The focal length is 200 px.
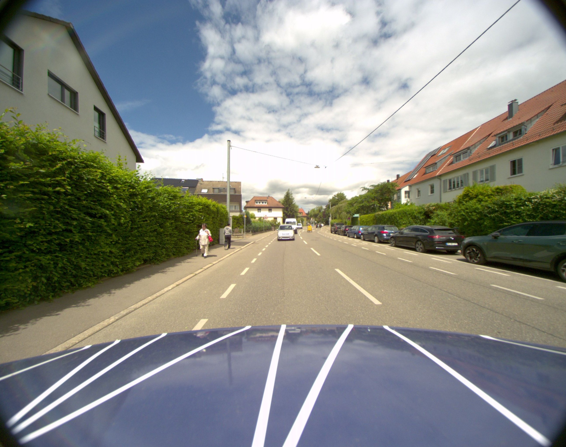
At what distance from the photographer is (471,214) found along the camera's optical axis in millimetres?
11611

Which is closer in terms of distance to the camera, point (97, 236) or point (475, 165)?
point (97, 236)

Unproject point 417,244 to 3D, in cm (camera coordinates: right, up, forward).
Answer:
(727, -101, 1083)

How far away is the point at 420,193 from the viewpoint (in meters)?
29.9

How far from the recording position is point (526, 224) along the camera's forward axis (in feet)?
29.1

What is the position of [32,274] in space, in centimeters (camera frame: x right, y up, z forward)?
(-459, -89, 362)

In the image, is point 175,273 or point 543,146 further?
point 543,146

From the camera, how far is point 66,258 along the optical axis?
13.7ft

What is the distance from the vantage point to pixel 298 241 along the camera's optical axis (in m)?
18.3

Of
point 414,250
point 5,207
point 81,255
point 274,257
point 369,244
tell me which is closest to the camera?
point 5,207

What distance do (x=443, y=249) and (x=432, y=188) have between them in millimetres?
22961

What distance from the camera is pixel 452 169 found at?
2352cm

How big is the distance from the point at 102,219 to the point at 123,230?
86 centimetres

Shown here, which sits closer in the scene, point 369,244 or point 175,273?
point 175,273

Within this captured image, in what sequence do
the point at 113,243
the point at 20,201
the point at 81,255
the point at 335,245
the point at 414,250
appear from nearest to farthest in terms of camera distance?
1. the point at 20,201
2. the point at 81,255
3. the point at 113,243
4. the point at 414,250
5. the point at 335,245

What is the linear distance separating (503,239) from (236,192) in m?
34.0

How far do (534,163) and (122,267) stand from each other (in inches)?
1069

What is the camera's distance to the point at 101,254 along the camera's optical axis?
194 inches

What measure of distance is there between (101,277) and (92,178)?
2.48 meters

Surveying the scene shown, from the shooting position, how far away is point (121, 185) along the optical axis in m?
5.41

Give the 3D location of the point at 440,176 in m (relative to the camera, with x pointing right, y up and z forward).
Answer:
(20.09, 6.37, 25.61)

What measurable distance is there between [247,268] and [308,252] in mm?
4504

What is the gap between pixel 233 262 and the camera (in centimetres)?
908
